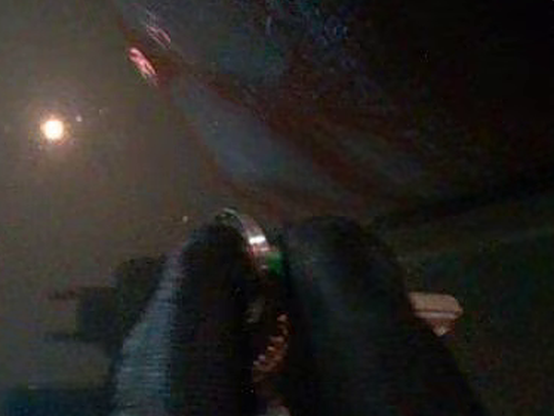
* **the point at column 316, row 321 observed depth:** 0.072 m
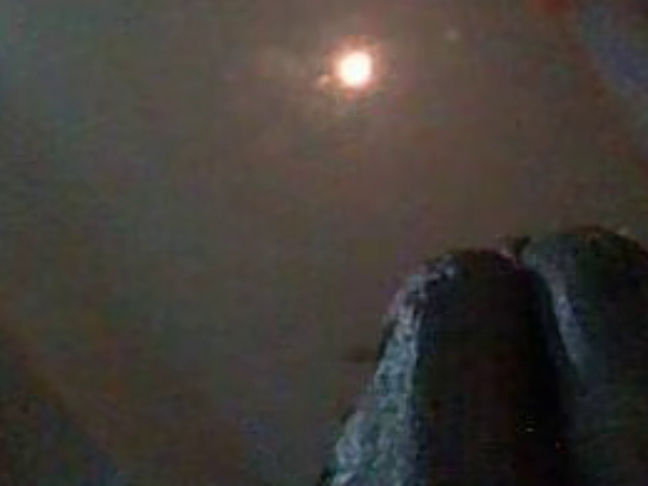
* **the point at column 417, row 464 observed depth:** 0.065 m
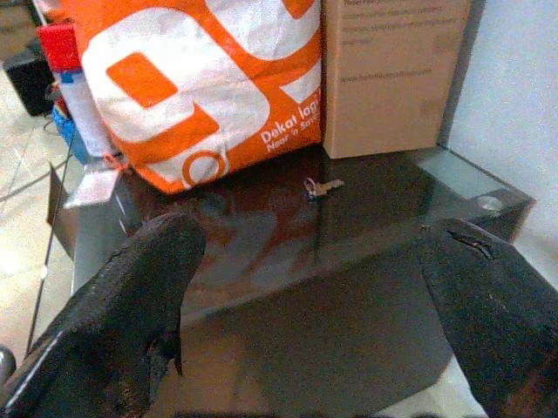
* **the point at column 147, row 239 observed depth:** 0.078 m
